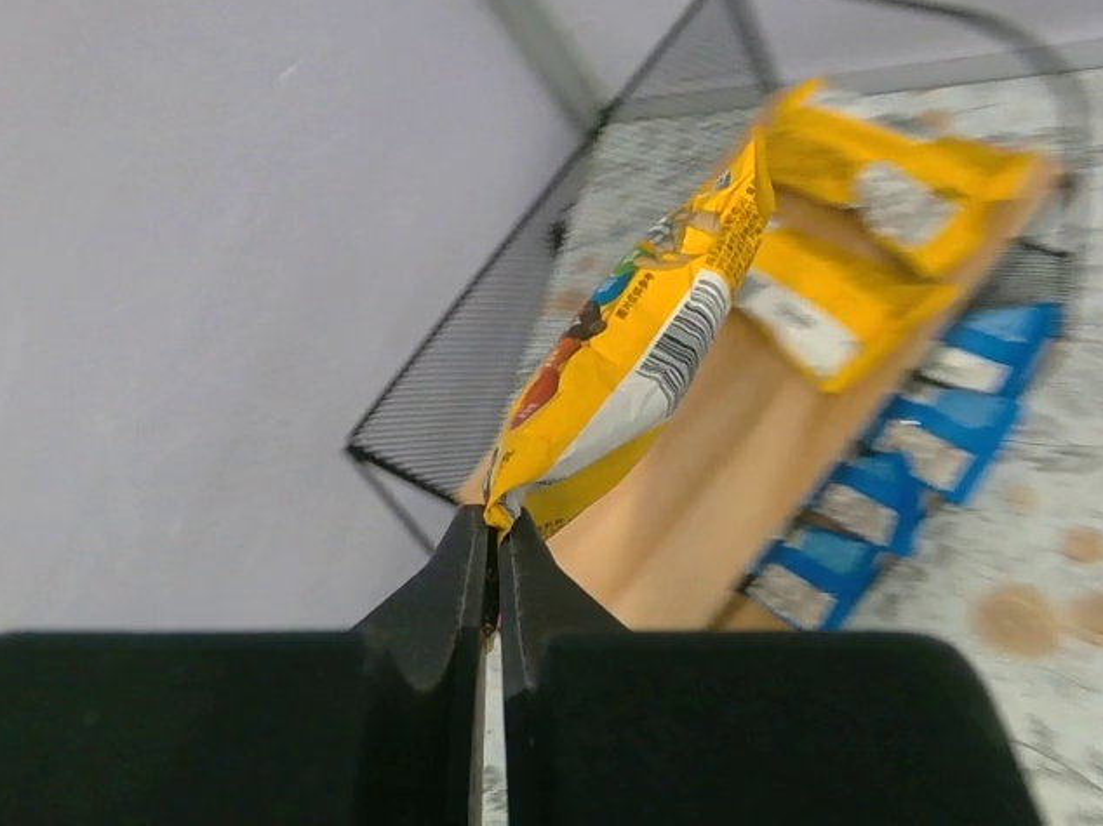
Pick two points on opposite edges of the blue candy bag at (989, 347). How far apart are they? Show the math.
Real span ≈ 4.6 cm
Opposite edges: (989, 312), (989, 393)
Span in pixels = 393 − 312 = 81 px
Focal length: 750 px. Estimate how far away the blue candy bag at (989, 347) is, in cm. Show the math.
Distance = focal length × real span ÷ span in pixels = 750 × 4.6 ÷ 81 = 42.6 cm
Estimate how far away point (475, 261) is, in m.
0.65
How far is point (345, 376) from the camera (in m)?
0.55
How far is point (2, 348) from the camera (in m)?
0.38
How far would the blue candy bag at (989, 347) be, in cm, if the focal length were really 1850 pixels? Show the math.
Distance = focal length × real span ÷ span in pixels = 1850 × 4.6 ÷ 81 = 105.1 cm
